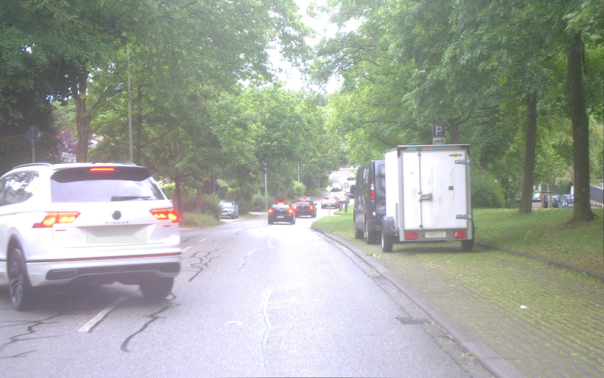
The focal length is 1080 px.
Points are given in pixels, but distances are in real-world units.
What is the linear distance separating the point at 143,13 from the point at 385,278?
51.3ft

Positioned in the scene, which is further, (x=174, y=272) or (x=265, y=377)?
(x=174, y=272)

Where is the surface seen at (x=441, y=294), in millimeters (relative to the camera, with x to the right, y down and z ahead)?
(1756, 1339, 13370)

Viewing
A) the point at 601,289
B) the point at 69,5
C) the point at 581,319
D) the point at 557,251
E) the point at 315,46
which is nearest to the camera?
the point at 581,319

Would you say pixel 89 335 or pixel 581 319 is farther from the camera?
pixel 581 319

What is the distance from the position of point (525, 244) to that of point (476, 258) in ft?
6.11

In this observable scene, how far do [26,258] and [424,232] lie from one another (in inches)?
395

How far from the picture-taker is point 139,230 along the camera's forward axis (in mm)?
11593

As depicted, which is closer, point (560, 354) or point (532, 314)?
point (560, 354)

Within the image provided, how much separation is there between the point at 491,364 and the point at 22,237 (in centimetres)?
536

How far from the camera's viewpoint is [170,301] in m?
11.8

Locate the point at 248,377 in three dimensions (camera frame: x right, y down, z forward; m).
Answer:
(-0.38, 1.42, 8.01)

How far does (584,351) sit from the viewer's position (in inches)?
351

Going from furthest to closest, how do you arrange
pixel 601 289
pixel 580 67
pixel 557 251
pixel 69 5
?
pixel 69 5 > pixel 580 67 > pixel 557 251 > pixel 601 289

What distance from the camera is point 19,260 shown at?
12.2m

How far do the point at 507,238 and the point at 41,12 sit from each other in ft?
44.0

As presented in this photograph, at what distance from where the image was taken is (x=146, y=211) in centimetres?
1162

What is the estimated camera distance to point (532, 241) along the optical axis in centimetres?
2059

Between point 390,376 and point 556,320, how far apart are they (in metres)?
3.15

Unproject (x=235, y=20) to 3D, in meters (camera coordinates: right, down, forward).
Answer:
(-1.78, -4.48, 29.58)

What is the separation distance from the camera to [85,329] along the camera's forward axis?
34.6 ft

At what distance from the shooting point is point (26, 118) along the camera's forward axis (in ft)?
114

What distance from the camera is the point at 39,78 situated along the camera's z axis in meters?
32.1
